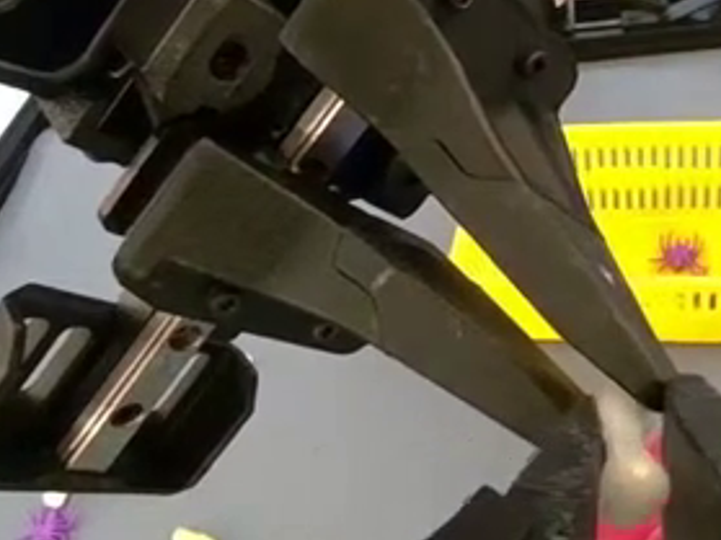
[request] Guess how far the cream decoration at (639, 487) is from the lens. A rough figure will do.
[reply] Looks like 3 in.
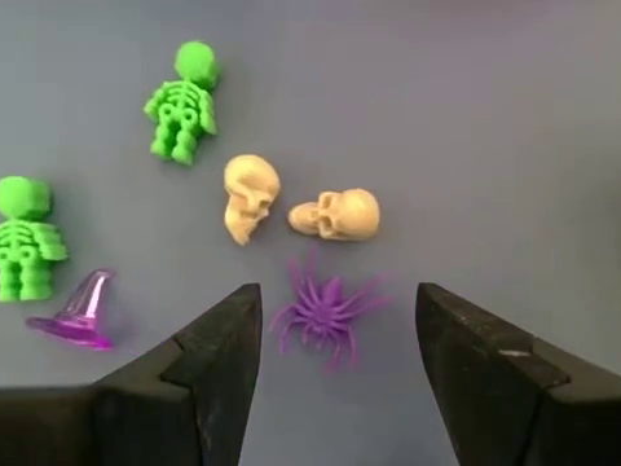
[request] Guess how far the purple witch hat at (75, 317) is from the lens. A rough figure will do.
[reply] Looks like 5 in.
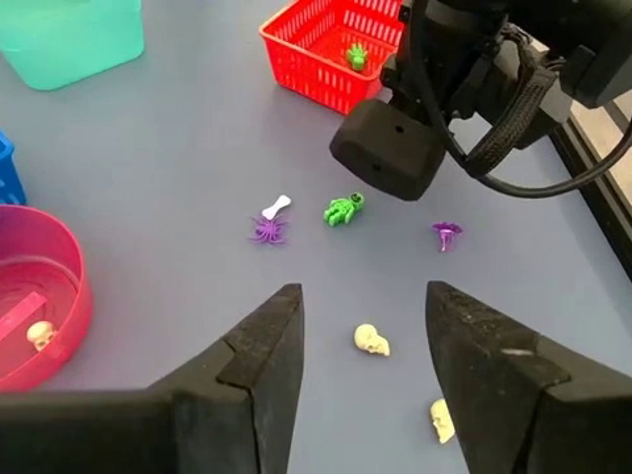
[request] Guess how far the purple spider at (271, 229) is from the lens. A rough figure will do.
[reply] Looks like 13 in.
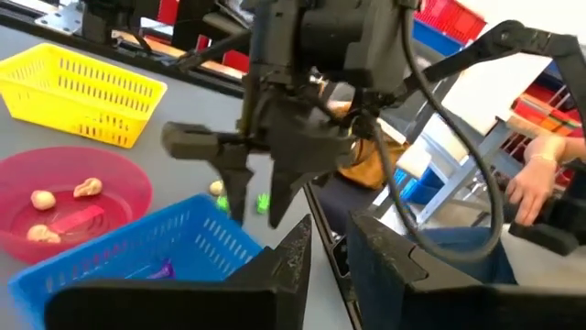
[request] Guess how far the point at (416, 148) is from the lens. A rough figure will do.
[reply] Looks like 47 in.
